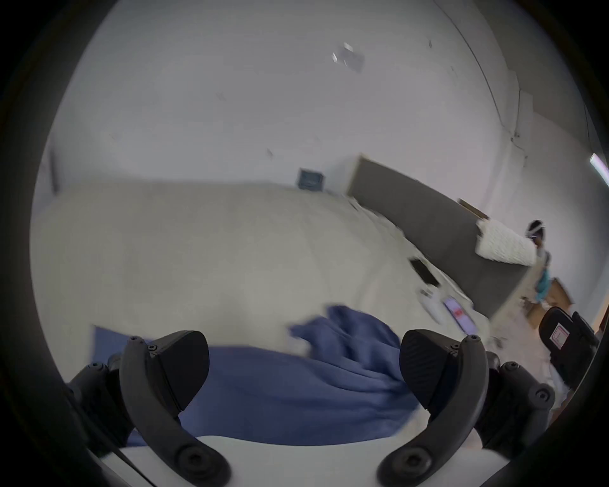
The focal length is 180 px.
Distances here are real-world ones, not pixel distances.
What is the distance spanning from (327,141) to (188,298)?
114.1 centimetres

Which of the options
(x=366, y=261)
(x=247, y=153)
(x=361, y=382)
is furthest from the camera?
(x=247, y=153)

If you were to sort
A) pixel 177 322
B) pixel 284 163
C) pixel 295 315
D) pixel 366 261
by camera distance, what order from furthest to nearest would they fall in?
1. pixel 284 163
2. pixel 366 261
3. pixel 295 315
4. pixel 177 322

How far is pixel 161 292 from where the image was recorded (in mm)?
274

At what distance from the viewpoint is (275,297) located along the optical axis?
0.367 meters

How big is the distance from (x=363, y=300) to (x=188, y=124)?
112.1 cm

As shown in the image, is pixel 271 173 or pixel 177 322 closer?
pixel 177 322

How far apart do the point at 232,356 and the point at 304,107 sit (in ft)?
3.849

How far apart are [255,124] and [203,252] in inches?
31.95

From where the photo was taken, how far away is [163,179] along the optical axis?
0.783 metres

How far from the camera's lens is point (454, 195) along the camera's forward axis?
2.059m

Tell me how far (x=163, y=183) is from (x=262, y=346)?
87.1 cm

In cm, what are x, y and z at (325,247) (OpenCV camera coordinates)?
(6.5, 1.1, 57.3)

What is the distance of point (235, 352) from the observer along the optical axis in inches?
9.28

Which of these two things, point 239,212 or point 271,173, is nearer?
point 239,212

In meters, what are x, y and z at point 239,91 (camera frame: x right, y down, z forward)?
(-0.349, -0.807, 0.683)

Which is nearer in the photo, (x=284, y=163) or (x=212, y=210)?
(x=212, y=210)

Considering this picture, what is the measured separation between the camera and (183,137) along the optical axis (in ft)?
2.332

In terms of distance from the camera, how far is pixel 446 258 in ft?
1.887

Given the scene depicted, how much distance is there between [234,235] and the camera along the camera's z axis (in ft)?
1.623

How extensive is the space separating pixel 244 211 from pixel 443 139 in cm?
213.6

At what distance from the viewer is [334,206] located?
0.923m

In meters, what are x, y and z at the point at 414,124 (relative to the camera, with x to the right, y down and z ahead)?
(0.951, -1.047, 1.147)
